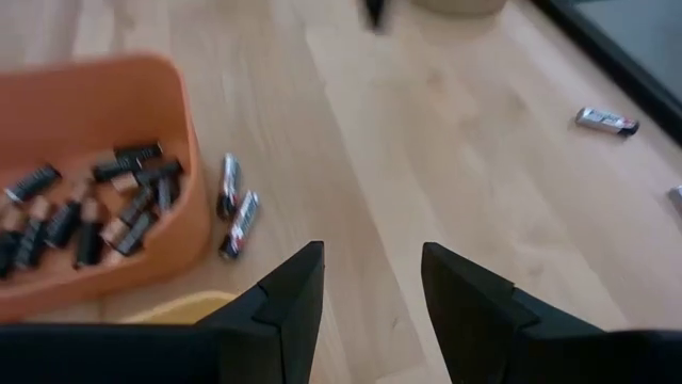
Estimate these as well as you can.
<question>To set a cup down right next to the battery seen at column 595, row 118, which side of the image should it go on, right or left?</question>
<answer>Right</answer>
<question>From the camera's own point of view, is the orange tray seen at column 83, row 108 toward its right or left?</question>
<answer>Left</answer>
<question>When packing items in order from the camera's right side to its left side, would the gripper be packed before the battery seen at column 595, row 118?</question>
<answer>No</answer>
